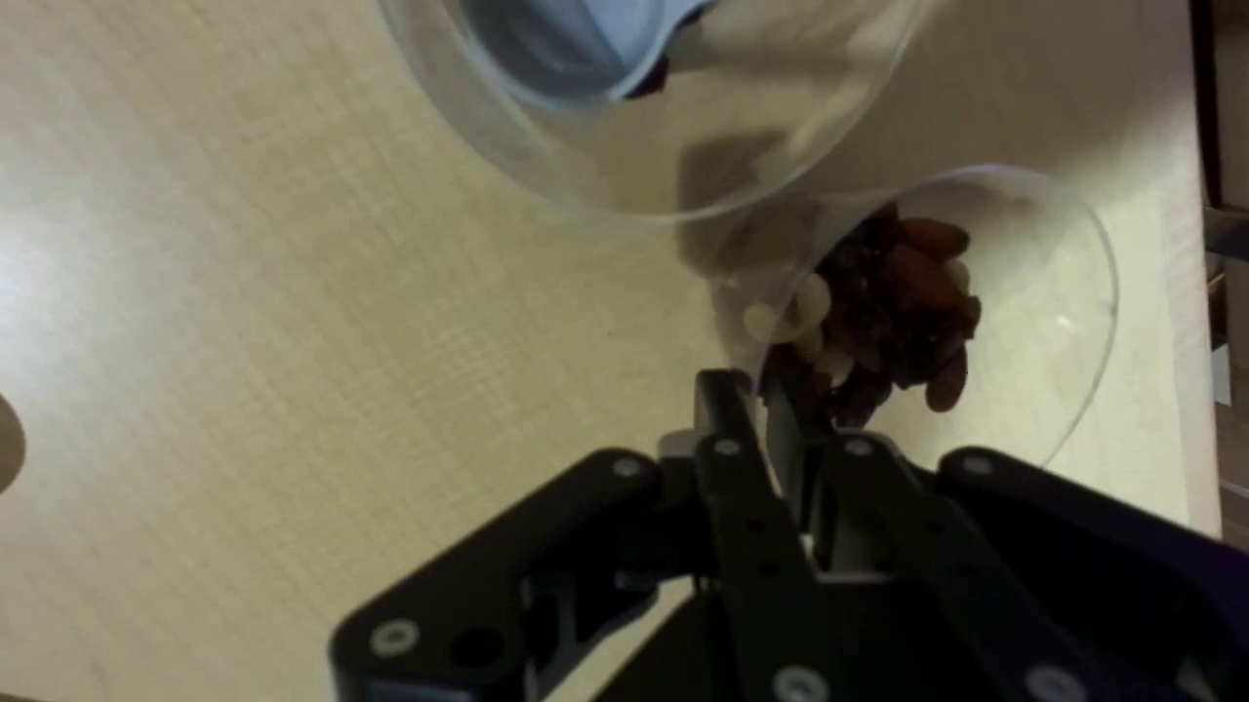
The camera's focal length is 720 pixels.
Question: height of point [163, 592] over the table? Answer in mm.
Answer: It's 0 millimetres up.

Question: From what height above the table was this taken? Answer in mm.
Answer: It's 182 millimetres up.

